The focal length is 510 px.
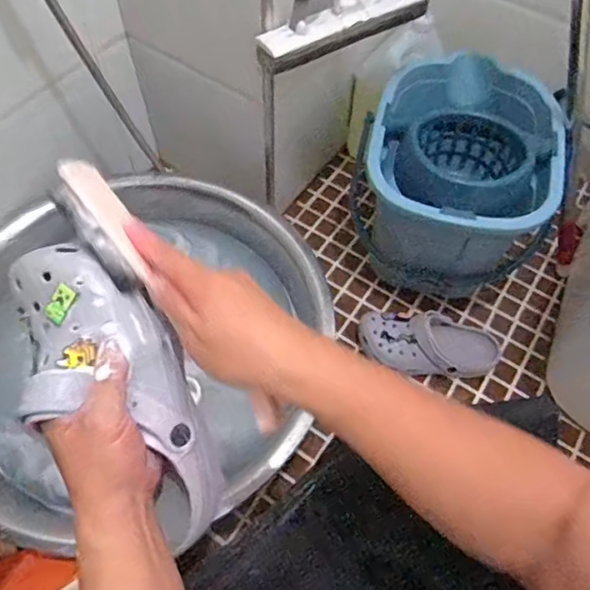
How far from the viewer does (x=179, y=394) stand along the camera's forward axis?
0.366 meters

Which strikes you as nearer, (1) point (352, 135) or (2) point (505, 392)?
(2) point (505, 392)

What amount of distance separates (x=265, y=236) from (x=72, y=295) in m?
0.562

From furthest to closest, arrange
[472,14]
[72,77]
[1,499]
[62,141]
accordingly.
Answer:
[472,14]
[62,141]
[72,77]
[1,499]

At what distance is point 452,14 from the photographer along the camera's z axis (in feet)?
3.473

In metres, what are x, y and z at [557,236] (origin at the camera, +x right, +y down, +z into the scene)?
(0.529, -0.119, 1.031)

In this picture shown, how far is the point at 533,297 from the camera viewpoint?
1.007 metres

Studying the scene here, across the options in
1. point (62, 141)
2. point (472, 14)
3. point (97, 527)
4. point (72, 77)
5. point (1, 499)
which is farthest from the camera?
point (472, 14)

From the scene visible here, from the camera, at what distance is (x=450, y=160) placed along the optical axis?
85.9cm

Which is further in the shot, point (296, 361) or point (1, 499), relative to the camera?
point (1, 499)

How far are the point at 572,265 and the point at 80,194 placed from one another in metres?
0.991

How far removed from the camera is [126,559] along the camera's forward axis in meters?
0.320

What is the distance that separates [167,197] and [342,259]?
363 millimetres

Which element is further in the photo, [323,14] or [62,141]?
[62,141]

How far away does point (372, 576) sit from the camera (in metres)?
0.425

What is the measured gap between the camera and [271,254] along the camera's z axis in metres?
0.896

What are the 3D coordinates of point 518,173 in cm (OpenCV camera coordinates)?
(34.6, -18.8, 79.1)

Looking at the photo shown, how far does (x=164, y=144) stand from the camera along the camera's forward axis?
3.594 feet

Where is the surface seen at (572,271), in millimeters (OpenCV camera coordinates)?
(562, -48, 1038)

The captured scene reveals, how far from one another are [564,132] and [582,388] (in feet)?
1.729

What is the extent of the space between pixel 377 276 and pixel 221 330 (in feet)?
2.402

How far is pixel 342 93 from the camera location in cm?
103.2

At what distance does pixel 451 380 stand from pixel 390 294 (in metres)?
0.200
